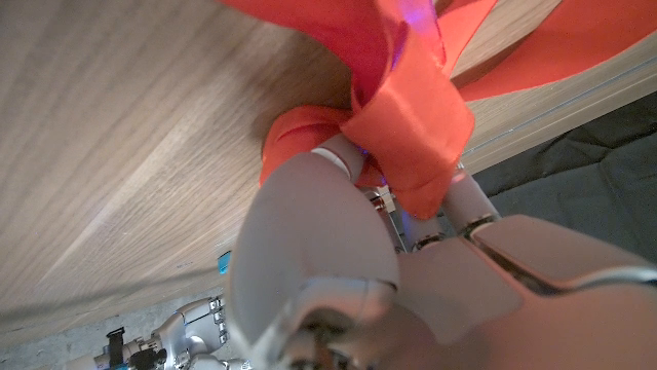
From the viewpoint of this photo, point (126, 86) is 8.6 centimetres away.
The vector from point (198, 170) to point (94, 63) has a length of 8.0 centimetres.
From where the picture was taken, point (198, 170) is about 15.1 centimetres away.
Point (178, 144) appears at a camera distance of 12.2 centimetres.
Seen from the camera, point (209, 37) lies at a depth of 8.1 centimetres.
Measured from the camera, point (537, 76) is 12.4 centimetres away.
